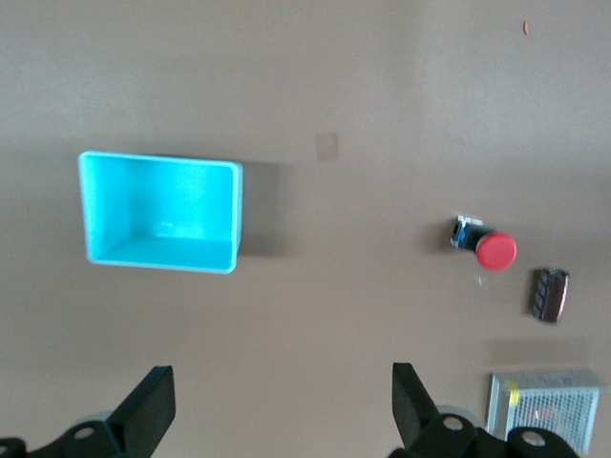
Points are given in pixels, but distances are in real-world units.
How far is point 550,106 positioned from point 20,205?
0.596 meters

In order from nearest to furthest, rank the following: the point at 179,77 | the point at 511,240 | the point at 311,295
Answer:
the point at 511,240, the point at 179,77, the point at 311,295

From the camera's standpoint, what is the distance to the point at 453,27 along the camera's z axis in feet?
1.208

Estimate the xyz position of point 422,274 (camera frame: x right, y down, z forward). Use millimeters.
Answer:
(137, 50, 445)

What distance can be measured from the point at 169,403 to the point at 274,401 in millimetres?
385

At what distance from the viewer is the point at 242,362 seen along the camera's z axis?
0.479 m

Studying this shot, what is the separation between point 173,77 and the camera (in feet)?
1.252

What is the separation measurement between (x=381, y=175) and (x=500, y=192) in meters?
0.138

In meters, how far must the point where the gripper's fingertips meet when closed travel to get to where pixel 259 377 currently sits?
0.350

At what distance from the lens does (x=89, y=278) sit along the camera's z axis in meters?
0.445

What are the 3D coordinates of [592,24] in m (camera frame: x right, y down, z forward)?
(0.283, -0.208, 0.367)

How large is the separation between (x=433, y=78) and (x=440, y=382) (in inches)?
14.83

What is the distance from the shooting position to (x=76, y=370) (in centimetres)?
48.2

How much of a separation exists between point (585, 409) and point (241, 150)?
20.69 inches

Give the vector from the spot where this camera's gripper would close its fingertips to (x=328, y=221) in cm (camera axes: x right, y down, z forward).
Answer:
(3.4, -7.5, 26.1)

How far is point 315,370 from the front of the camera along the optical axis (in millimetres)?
483

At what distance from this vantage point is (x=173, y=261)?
375 millimetres

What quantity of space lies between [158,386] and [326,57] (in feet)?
1.136

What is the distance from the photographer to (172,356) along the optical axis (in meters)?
0.476

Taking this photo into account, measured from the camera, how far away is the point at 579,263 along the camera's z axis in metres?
0.441

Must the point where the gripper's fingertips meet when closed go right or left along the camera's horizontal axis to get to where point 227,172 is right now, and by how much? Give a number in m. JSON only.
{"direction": "left", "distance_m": 0.079}

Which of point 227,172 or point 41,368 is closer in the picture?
point 227,172

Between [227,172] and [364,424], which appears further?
[364,424]

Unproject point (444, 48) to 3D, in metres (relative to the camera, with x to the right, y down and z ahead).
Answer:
(0.138, -0.188, 0.374)

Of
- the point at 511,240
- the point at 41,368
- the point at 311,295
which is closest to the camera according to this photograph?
the point at 511,240

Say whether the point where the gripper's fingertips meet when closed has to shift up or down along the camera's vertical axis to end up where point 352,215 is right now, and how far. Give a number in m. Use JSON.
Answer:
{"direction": "up", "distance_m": 0.083}

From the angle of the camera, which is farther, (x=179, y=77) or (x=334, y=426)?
(x=334, y=426)
